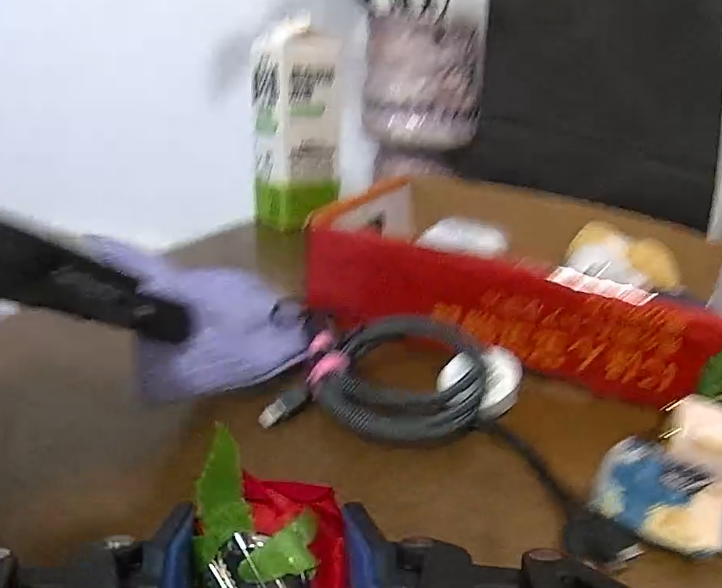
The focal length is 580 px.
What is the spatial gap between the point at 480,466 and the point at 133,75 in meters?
0.94

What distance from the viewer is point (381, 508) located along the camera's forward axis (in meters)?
0.23

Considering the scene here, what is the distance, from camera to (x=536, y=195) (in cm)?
52.3

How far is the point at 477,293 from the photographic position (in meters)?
0.34

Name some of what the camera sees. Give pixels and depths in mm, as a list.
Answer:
- purple cloth [221, 323]: 302 mm
- box [502, 315]: 339 mm
- red fabric flower [306, 518]: 121 mm

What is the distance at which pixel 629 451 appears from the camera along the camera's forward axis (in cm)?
25.0

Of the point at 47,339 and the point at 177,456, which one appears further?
the point at 47,339

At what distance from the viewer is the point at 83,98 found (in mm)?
1020

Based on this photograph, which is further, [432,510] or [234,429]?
[234,429]

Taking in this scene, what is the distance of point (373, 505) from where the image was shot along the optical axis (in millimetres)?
231

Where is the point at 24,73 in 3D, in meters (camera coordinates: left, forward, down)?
(0.722, 1.089, -0.528)

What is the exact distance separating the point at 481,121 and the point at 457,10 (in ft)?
0.58

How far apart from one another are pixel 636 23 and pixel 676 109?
3.44 inches

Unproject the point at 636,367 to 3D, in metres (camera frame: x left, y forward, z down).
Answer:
(-0.163, 0.315, 0.037)

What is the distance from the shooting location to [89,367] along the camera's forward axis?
321 mm

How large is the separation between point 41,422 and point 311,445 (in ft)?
0.47

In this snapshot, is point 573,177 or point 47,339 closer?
point 47,339

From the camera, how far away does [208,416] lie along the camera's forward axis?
283 millimetres
